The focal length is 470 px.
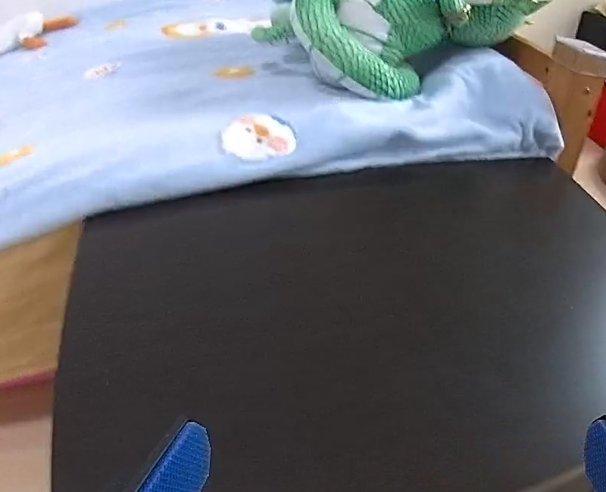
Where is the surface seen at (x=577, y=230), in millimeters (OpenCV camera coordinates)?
(293, -23, 442)

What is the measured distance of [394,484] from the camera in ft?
0.818

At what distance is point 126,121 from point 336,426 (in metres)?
0.487

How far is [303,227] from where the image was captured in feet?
1.466

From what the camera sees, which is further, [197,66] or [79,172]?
[197,66]

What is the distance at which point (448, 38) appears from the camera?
25.54 inches

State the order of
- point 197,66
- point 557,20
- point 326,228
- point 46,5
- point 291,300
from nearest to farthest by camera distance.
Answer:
point 291,300
point 326,228
point 197,66
point 46,5
point 557,20

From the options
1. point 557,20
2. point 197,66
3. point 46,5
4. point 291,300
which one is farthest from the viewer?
point 557,20

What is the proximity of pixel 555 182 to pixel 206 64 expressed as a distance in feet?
2.024

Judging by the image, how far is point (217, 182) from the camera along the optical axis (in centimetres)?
49.5

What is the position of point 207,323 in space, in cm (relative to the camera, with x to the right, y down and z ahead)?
(-7.6, 5.9, 35.7)

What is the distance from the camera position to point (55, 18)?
1212 mm

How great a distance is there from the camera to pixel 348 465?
26.2 centimetres

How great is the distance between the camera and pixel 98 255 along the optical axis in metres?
0.427

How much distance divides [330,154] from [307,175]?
0.111 feet

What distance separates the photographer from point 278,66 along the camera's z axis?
77.6cm

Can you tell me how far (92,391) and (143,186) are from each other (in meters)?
0.239

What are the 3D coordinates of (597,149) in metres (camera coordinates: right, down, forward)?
(1.046, -0.384, 1.432)

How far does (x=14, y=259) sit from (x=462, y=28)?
2.189ft

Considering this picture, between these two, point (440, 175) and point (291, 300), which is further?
point (440, 175)

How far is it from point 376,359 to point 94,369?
21.6 cm

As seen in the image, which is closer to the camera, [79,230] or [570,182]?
[79,230]

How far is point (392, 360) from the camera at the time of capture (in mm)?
323
